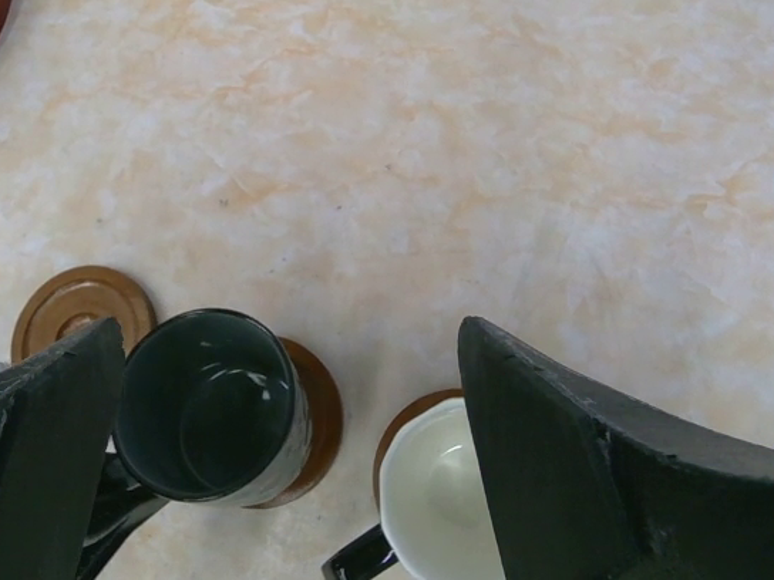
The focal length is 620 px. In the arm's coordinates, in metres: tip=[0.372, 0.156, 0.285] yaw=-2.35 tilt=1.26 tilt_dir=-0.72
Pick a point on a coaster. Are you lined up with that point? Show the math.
Coaster: at (86, 294)
Where the gripper would land if lowered straight down: (372, 431)
Error right in the image ~ -0.204 m
Error up in the image ~ 0.097 m
Image right, in the arm's axes = (cos(yaw), sin(yaw)) = (cos(-2.35), sin(-2.35)) = (-0.703, -0.711)
Image up, in the arm's axes = (-sin(yaw), cos(yaw)) = (0.711, -0.703)
Move = error right * image right + error up * image up = -0.204 * (-0.703, -0.711) + 0.097 * (0.711, -0.703) = (0.212, 0.077) m
Target = tip + move = (0.372, 0.156) + (0.212, 0.077) = (0.584, 0.233) m
Length of the move = sqrt(0.212**2 + 0.077**2) = 0.226 m
Lined up (within 0.02 m)? 0.226 >= 0.02, so no
